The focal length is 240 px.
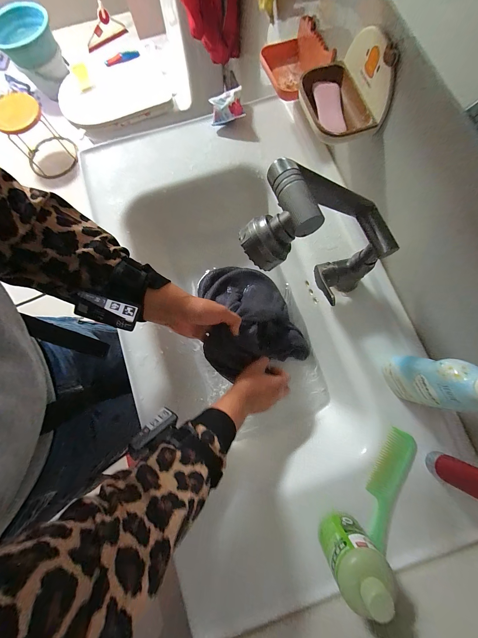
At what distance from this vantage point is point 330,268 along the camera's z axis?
0.395m

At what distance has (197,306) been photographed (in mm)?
364

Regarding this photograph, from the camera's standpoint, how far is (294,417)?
51.2cm

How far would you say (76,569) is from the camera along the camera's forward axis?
158 mm

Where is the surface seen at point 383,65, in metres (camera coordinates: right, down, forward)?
(0.184, -0.322, 0.305)

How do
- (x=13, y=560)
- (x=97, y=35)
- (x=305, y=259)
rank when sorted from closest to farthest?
(x=13, y=560), (x=305, y=259), (x=97, y=35)

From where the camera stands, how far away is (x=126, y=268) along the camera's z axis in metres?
0.310

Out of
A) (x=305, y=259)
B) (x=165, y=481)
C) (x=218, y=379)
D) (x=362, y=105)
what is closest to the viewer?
(x=165, y=481)

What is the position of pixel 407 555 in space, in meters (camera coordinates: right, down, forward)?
(0.263, 0.369, 0.374)

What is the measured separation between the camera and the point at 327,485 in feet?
1.345

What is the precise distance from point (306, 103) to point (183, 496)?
1.807ft

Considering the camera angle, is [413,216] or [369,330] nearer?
[369,330]

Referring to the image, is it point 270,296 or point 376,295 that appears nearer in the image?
point 376,295

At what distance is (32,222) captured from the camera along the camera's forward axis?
252 mm

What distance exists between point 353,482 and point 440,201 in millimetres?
549

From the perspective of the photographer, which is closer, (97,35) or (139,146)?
(139,146)

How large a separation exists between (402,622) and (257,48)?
134.0 cm

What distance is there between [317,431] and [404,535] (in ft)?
0.623

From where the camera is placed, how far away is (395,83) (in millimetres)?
314

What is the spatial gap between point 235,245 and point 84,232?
0.336 m

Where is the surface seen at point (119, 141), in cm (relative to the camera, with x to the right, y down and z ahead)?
(-26.1, -38.9, 52.5)

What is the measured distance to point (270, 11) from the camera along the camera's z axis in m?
0.516

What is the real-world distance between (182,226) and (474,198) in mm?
576
